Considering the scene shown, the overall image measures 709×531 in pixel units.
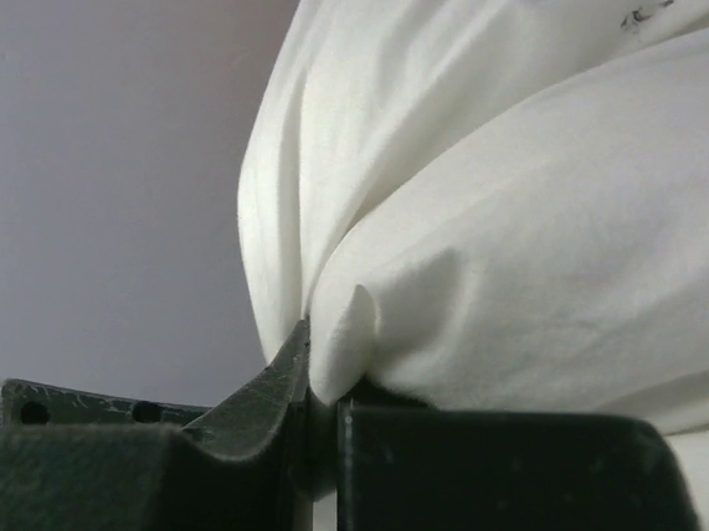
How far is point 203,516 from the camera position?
37 mm

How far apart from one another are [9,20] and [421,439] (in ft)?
2.192

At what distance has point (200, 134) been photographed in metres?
0.656

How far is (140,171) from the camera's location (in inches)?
25.12

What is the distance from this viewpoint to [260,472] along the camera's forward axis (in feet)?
0.147

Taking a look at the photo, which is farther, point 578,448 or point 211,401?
point 211,401

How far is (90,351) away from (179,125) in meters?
0.304

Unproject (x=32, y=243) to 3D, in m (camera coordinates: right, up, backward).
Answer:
(-0.365, 0.025, -0.610)

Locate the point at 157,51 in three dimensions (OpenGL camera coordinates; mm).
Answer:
(-223, 242, -608)

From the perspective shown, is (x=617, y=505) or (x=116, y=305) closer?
(x=617, y=505)

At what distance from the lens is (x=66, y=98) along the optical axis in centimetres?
58.2

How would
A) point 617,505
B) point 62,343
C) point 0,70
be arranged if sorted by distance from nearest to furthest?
1. point 617,505
2. point 0,70
3. point 62,343

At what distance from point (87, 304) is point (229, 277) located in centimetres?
17.5

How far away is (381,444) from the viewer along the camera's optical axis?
3.2 centimetres

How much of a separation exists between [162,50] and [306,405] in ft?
2.045

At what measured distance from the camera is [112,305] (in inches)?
26.45

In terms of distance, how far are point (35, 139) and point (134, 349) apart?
0.917ft

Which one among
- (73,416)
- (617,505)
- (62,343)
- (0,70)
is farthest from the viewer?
(62,343)

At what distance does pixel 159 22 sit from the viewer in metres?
0.601

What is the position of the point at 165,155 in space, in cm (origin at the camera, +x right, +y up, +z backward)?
(-22.6, 13.1, -64.5)

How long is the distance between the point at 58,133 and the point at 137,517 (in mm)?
659

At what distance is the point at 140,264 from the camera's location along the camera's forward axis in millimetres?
673

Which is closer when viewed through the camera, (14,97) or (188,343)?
(14,97)
